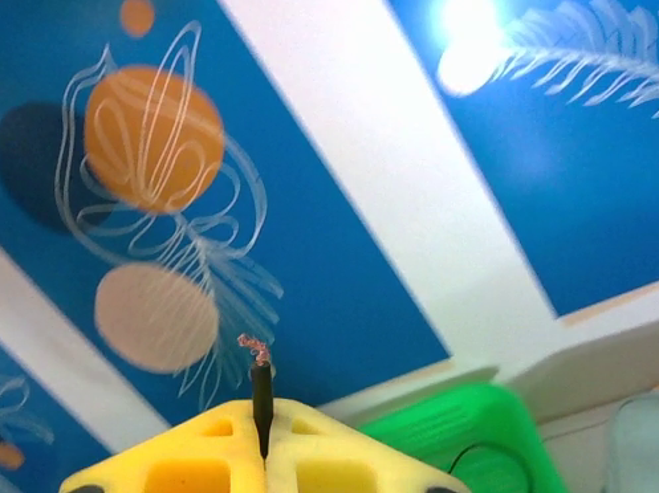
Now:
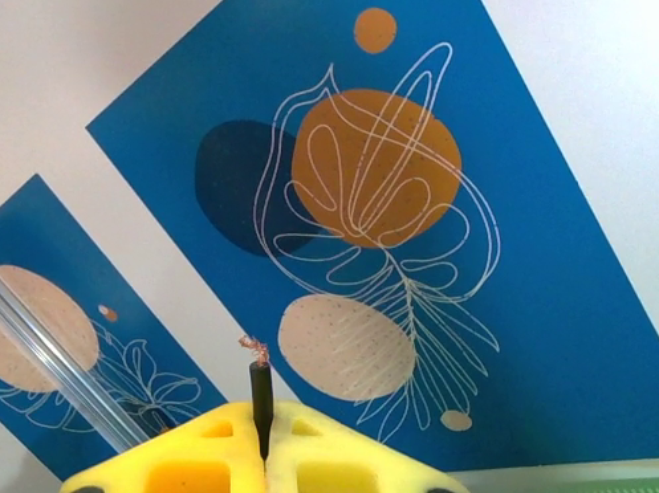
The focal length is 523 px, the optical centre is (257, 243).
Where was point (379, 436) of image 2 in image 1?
[202, 403]
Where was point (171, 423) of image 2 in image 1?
[3, 437]
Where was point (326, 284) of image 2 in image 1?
[130, 254]
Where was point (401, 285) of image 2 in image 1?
[193, 245]
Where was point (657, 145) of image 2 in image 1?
[354, 100]
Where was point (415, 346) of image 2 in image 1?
[215, 304]
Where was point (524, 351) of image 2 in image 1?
[301, 292]
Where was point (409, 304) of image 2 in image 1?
[203, 262]
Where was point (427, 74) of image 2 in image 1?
[184, 51]
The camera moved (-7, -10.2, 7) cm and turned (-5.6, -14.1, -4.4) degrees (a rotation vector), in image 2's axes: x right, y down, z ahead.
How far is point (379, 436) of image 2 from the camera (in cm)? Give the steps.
Match in image 1: (202, 403)
Lens distortion: small
With the camera's turn undone = (202, 403) rotated by (5.6, 14.1, 4.4) degrees = (321, 349)
Disparity in y = 349 - 436 = -87 px
Pixels from centre = 349 - 243 = 106 px
Depth = (focal length · move down - pixels from centre · move ahead) / disparity = (523 · (-10.2) - 106 · 7) / (-87) = (-5334.6 - 742) / (-87) = -6076.6 / (-87) = 69.8 cm
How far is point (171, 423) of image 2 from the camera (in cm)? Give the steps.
Match in image 1: (3, 437)
Lens distortion: small
With the camera's turn undone = (3, 437) rotated by (5.6, 14.1, 4.4) degrees = (142, 354)
Disparity in y = 354 - 423 = -69 px
Pixels from centre = 354 - 243 = 111 px
Depth = (focal length · move down - pixels from centre · move ahead) / disparity = (523 · (-10.2) - 111 · 7) / (-69) = (-5334.6 - 777) / (-69) = -6111.6 / (-69) = 88.6 cm
